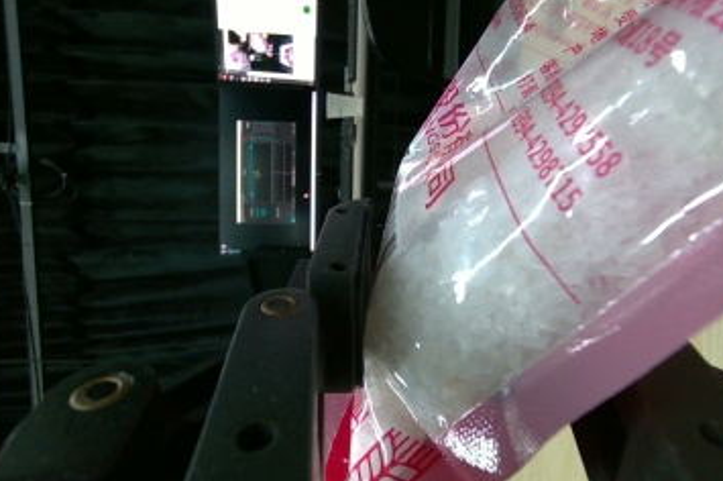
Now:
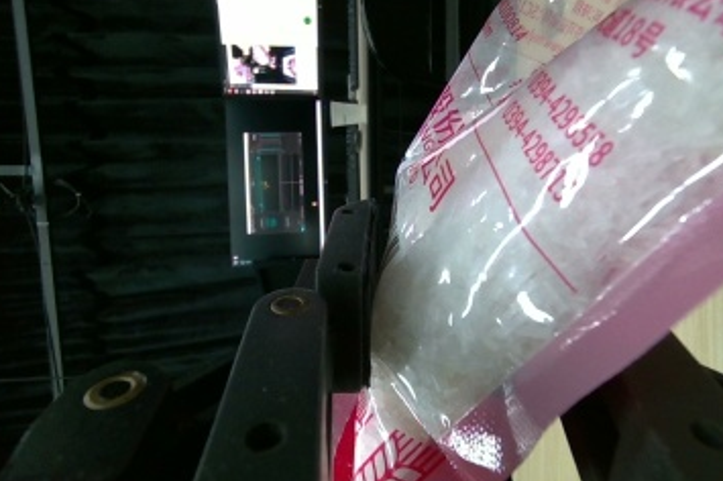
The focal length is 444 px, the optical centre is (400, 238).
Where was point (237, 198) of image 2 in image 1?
[227, 186]
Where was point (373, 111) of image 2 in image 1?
[370, 104]
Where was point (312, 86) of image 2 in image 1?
[308, 76]
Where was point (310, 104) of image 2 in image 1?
[306, 95]
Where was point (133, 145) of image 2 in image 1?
[123, 128]
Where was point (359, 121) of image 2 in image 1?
[355, 114]
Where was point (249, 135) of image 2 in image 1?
[242, 123]
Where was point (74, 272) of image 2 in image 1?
[57, 254]
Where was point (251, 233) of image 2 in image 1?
[240, 222]
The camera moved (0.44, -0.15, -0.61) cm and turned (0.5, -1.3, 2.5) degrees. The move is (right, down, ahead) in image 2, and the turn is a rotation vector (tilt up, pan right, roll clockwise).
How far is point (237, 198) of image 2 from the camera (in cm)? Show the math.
Match in image 1: (227, 186)
Lens distortion: small
Corrected for the turn = (227, 186) rotated by (-0.5, 1.3, -2.5) degrees = (237, 198)
Disparity in x = 237 - 237 = 0 px, too small to triangulate
Estimated depth ≈ 172.7 cm
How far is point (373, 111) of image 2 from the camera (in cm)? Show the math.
Match in image 1: (370, 104)
Lens distortion: small
Corrected for the turn = (370, 104) rotated by (-0.5, 1.3, -2.5) degrees = (374, 110)
Disparity in x = 374 - 373 = 1 px, too small to triangulate
Estimated depth ≈ 125.5 cm
